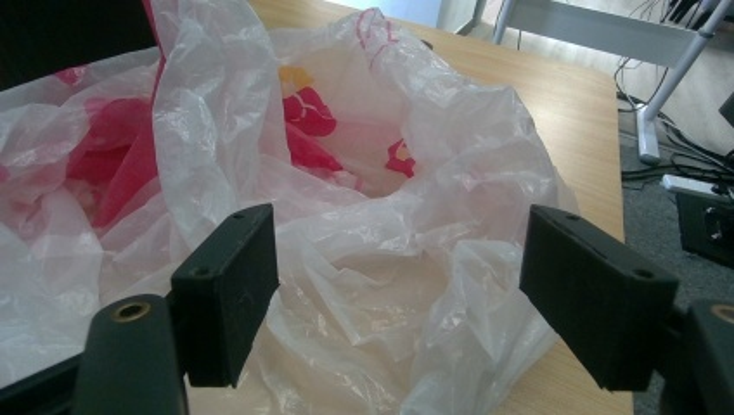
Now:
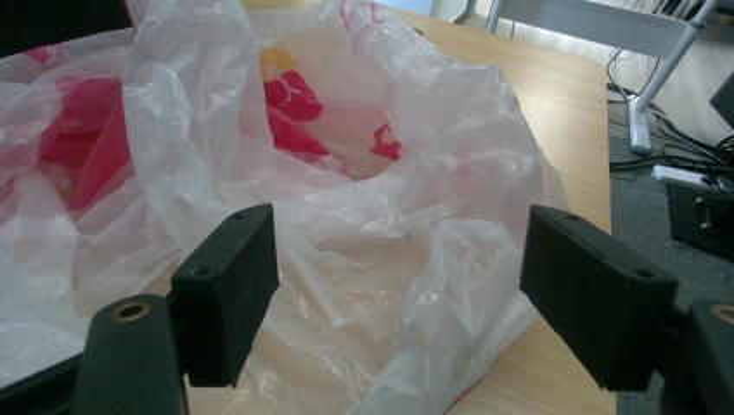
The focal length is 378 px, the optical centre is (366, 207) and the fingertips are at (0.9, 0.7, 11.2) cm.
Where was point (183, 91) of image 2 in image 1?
[210, 116]
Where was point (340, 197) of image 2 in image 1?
[357, 215]
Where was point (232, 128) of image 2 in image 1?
[254, 149]
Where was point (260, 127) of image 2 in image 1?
[278, 144]
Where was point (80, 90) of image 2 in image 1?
[106, 111]
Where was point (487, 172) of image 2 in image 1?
[503, 192]
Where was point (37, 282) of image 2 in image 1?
[66, 300]
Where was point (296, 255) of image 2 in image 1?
[315, 272]
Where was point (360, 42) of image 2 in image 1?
[377, 61]
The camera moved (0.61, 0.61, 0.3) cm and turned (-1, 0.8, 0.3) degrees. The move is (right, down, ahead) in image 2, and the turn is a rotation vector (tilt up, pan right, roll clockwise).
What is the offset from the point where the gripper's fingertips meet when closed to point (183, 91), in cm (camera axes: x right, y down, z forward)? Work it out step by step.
Match in image 1: (210, 116)
Lens distortion: small
Without the rotation = (210, 116) rotated by (1, -0.8, -0.3) degrees = (203, 109)
Shift in x = 203 − 183 = 20 px
Pixels from centre = 203 − 366 = -163 px
Depth = (focal length × move right − pixels from centre × move ahead) ÷ shift = (378 × 0.61 − (-163) × 0.3) ÷ 20 = (230.58 − (-48.9)) ÷ 20 = 279.48 ÷ 20 = 14.0 cm
Right of the camera = (x − centre x) × depth ÷ focal length = (183 − 366) × 14.0 ÷ 378 = -6.8 cm
Down from the camera = (y − centre y) × depth ÷ focal length = (91 − 207) × 14.0 ÷ 378 = -4.3 cm
Offset = (right, down, depth) − fingertips = (-6.8, -4.3, 14.0) − (0.9, 0.7, 11.2) = (-7.7, -5.0, 2.8) cm
Would closing now pinch that exact spot? no
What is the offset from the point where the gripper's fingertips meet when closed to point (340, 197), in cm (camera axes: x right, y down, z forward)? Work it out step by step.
Match in image 1: (357, 215)
Lens distortion: small
Without the rotation = (357, 215) rotated by (1, -0.8, -0.3) degrees = (352, 208)
Shift in x = 352 − 340 = 12 px
Pixels from centre = 352 − 366 = -14 px
Depth = (focal length × move right − pixels from centre × move ahead) ÷ shift = (378 × 0.61 − (-14) × 0.3) ÷ 12 = (230.58 − (-4.2)) ÷ 12 = 234.78 ÷ 12 = 19.6 cm
Right of the camera = (x − centre x) × depth ÷ focal length = (340 − 366) × 19.6 ÷ 378 = -1.3 cm
Down from the camera = (y − centre y) × depth ÷ focal length = (197 − 207) × 19.6 ÷ 378 = -0.5 cm
Offset = (right, down, depth) − fingertips = (-1.3, -0.5, 19.6) − (0.9, 0.7, 11.2) = (-2.2, -1.2, 8.4) cm
Would closing now pinch that exact spot? no
